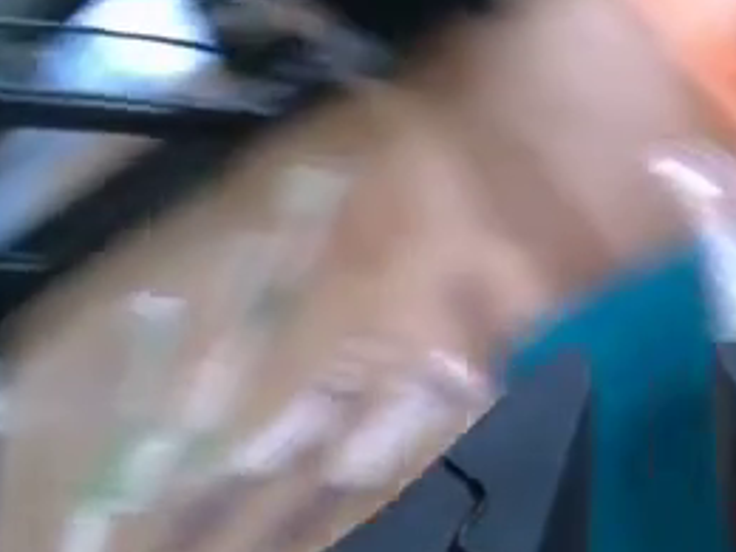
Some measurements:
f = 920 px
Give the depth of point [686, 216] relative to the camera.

Somewhere near 39.5 cm.

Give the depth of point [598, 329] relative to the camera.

Somewhere near 33.3 cm.

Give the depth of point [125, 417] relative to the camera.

Somewhere near 56.4 cm.

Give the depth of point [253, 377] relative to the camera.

Somewhere near 51.7 cm.

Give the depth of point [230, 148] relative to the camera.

Somewhere near 66.6 cm.

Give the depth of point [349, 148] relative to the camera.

Somewhere near 59.0 cm.

